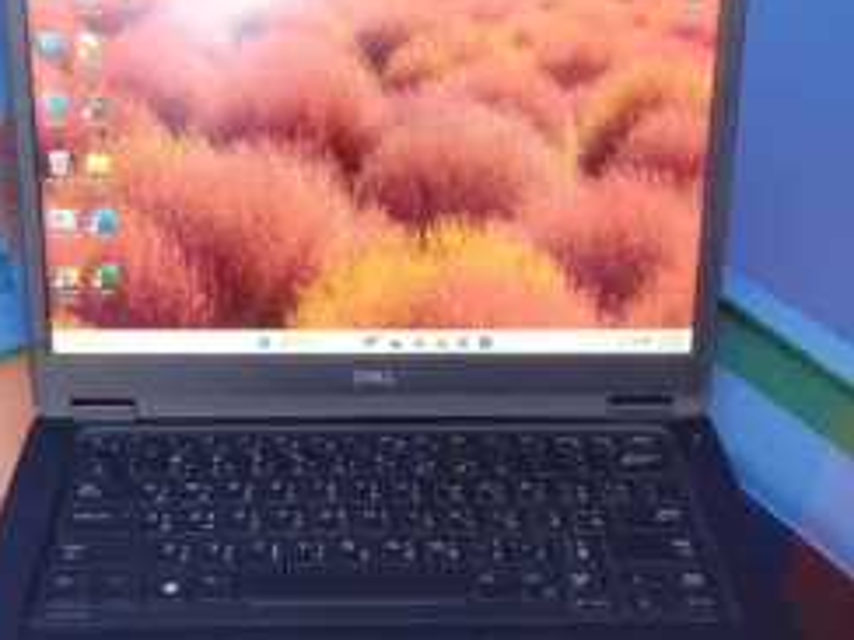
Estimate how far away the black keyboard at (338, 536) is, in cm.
46.6
